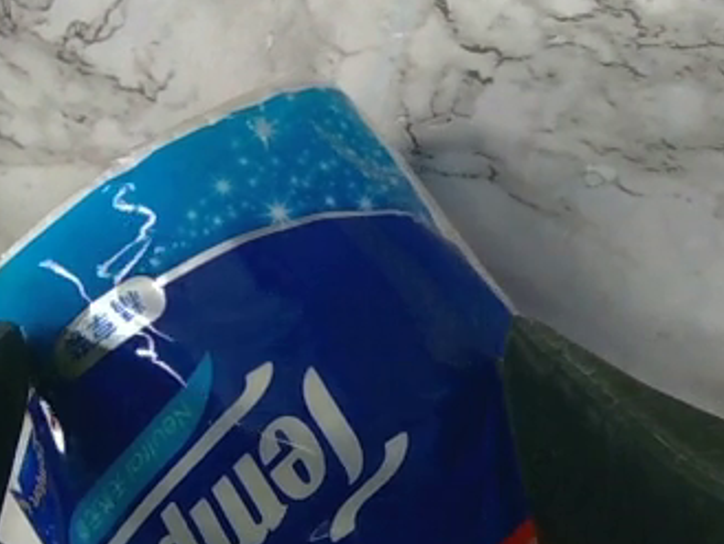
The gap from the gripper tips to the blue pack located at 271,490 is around 2.7 centimeters.
